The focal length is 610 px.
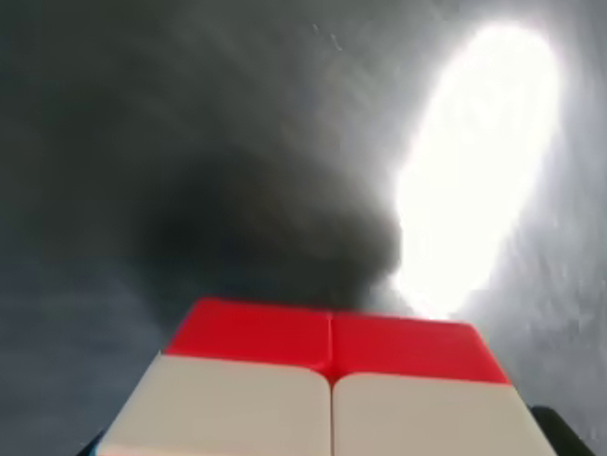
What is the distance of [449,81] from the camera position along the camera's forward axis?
0.440ft

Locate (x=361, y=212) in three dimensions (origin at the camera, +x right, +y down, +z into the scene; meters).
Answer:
(0.013, -0.004, 0.141)

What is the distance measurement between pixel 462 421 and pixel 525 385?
0.085 metres

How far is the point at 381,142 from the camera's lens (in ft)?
0.449

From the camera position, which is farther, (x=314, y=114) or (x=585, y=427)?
(x=585, y=427)

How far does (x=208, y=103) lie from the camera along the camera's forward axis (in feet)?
0.437

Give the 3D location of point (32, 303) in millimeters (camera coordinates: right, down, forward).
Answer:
(-65, 18, 143)

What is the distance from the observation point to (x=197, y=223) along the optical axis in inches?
5.50

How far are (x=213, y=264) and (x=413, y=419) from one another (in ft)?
0.247

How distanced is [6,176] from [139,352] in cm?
5.1

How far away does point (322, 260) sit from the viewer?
0.143m

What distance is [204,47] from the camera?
0.427 feet

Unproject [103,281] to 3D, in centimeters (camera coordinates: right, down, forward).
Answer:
(-4.7, 1.3, 14.2)

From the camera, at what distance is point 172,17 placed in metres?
0.128

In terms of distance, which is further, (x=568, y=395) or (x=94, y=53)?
(x=568, y=395)

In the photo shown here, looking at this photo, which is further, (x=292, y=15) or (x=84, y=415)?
(x=84, y=415)

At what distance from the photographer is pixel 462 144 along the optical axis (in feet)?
0.452

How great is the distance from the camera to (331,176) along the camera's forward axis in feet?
0.454

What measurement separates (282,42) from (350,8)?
0.016m

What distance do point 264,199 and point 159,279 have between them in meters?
0.031

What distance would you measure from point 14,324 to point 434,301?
10.1 centimetres
